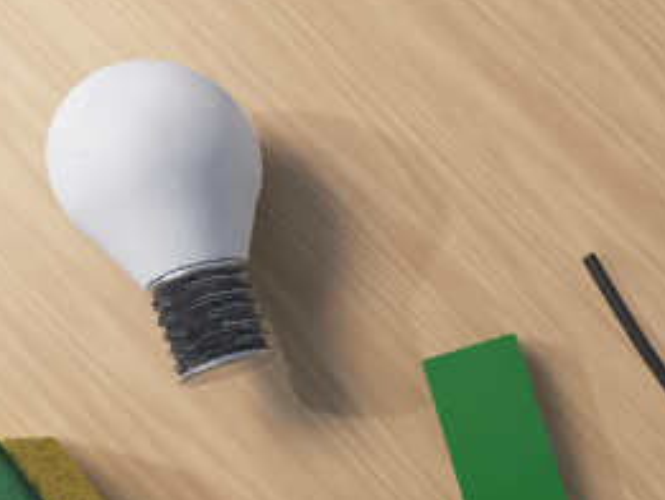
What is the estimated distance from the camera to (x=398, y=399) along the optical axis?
0.255 meters

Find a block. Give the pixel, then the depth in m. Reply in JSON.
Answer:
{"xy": [505, 465], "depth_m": 0.233}

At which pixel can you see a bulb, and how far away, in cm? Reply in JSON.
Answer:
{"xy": [169, 202], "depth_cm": 23.0}

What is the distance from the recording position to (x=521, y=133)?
0.263m

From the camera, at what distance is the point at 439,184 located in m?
0.265

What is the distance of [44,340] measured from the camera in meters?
0.278

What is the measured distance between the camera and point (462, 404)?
238 mm

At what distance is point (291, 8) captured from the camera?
283 mm

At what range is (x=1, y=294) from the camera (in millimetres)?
283

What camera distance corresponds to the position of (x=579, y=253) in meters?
0.253

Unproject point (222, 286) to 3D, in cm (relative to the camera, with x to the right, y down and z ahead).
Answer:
(-2.6, 1.0, 23.7)
